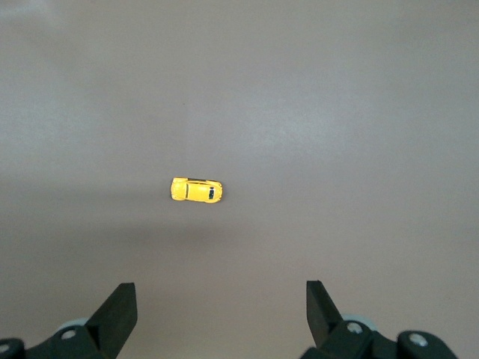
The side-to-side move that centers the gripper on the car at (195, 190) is 77 millimetres to the left.
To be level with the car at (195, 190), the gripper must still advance 423 millimetres.
